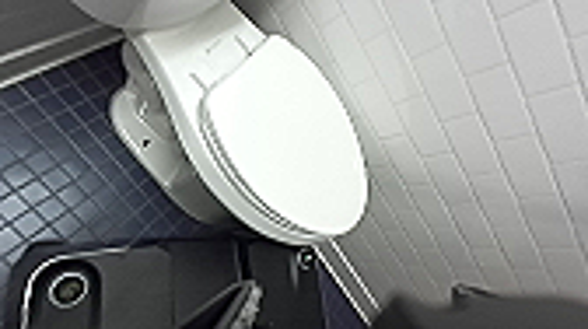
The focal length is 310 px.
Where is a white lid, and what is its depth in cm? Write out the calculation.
Location: (278, 124)
Edges: (239, 71), (344, 228)
Span in the image = sqrt((344 - 239)^2 + (228 - 71)^2) = 189 px
Actual span: about 39.9 cm
Distance = focal length * actual span / span in the image = 310 * 39.9 / 189 = 65.4 cm
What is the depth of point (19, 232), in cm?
69.4
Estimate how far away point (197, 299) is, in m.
0.679
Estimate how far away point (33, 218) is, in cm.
71.6
